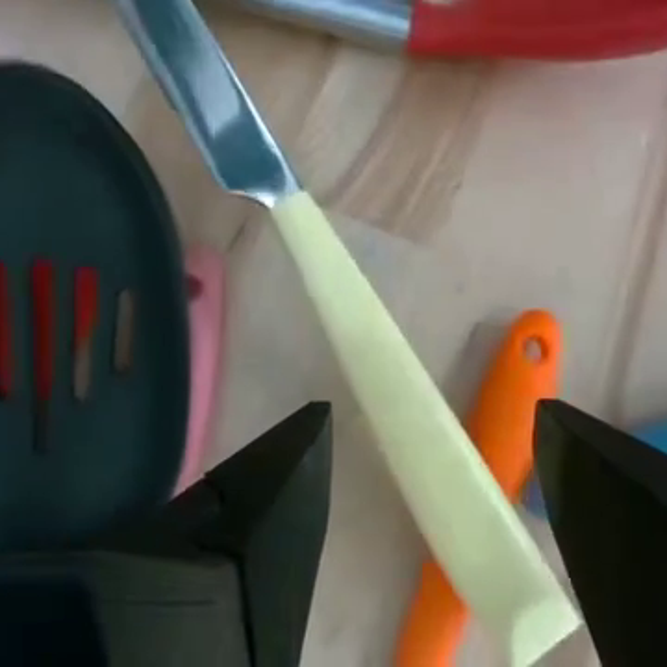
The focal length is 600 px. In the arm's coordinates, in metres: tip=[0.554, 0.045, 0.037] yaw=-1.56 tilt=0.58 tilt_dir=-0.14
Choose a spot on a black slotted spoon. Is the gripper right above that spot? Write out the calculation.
Black slotted spoon: at (4, 315)
Going straight down, the gripper lands at: (432, 440)
Error right in the picture ~ -0.088 m
Error up in the picture ~ 0.025 m
Picture right, in the arm's axes = (cos(yaw), sin(yaw)) = (cos(-1.56), sin(-1.56)) = (0.011, -1.000)
Picture up, in the arm's axes = (-sin(yaw), cos(yaw)) = (1.000, 0.011)
Move = error right * picture right + error up * picture up = -0.088 * (0.011, -1.000) + 0.025 * (1.000, 0.011) = (0.024, 0.088) m
Target = tip + move = (0.554, 0.045) + (0.024, 0.088) = (0.578, 0.133) m
Length of the move = sqrt(0.024**2 + 0.088**2) = 0.091 m
Lined up (within 0.02 m)? 0.091 >= 0.02, so no
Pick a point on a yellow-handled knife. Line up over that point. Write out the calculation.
Yellow-handled knife: at (393, 410)
Going straight down, the gripper lands at: (432, 440)
Error right in the picture ~ -0.008 m
Error up in the picture ~ 0.006 m
Picture right, in the arm's axes = (cos(yaw), sin(yaw)) = (cos(-1.56), sin(-1.56)) = (0.011, -1.000)
Picture up, in the arm's axes = (-sin(yaw), cos(yaw)) = (1.000, 0.011)
Move = error right * picture right + error up * picture up = -0.008 * (0.011, -1.000) + 0.006 * (1.000, 0.011) = (0.006, 0.008) m
Target = tip + move = (0.554, 0.045) + (0.006, 0.008) = (0.560, 0.053) m
Length of the move = sqrt(0.006**2 + 0.008**2) = 0.010 m
Already lined up (within 0.02 m)? 0.010 < 0.02, so yes
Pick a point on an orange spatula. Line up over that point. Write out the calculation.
Orange spatula: at (510, 404)
Going straight down, the gripper lands at: (432, 440)
Error right in the picture ~ 0.022 m
Error up in the picture ~ 0.010 m
Picture right, in the arm's axes = (cos(yaw), sin(yaw)) = (cos(-1.56), sin(-1.56)) = (0.011, -1.000)
Picture up, in the arm's axes = (-sin(yaw), cos(yaw)) = (1.000, 0.011)
Move = error right * picture right + error up * picture up = 0.022 * (0.011, -1.000) + 0.010 * (1.000, 0.011) = (0.010, -0.022) m
Target = tip + move = (0.554, 0.045) + (0.010, -0.022) = (0.564, 0.023) m
Length of the move = sqrt(0.010**2 + (-0.022)**2) = 0.024 m
Already lined up (within 0.02 m)? 0.024 >= 0.02, so no
